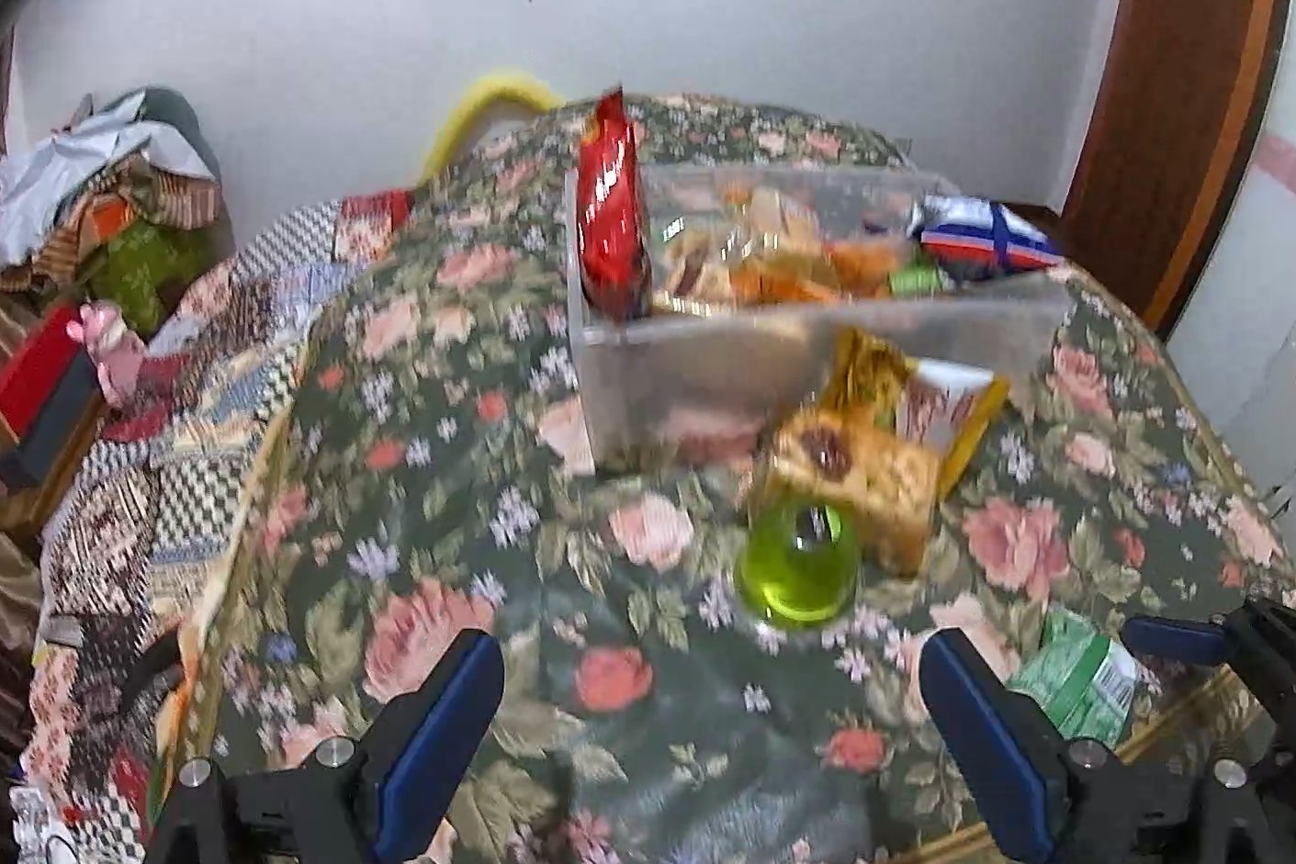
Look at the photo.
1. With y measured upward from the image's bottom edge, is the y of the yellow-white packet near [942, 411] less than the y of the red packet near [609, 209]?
Yes.
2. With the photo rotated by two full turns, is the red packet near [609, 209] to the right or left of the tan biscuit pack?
Left.
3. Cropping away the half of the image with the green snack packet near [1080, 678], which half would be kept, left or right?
Left.
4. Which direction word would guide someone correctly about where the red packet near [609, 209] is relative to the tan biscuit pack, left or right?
Left.
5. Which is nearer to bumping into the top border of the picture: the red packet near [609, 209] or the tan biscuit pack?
The red packet.
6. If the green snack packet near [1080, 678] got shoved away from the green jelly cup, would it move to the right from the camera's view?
Yes.
